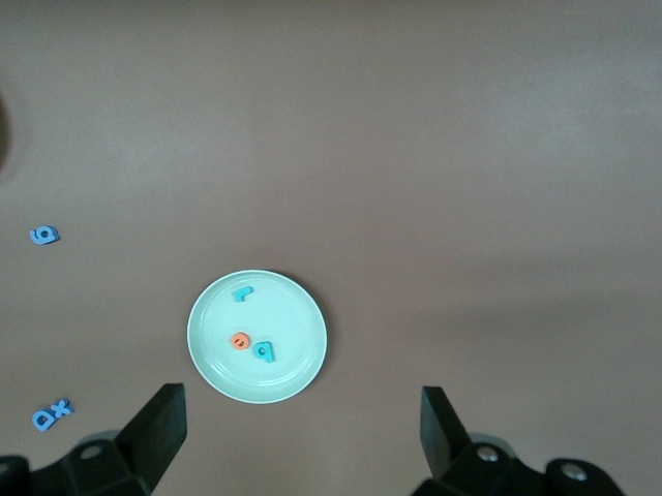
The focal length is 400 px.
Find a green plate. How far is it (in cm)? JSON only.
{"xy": [213, 355], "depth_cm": 58.4}
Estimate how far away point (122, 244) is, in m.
0.574
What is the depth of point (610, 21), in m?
0.515
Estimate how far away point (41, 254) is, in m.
0.579
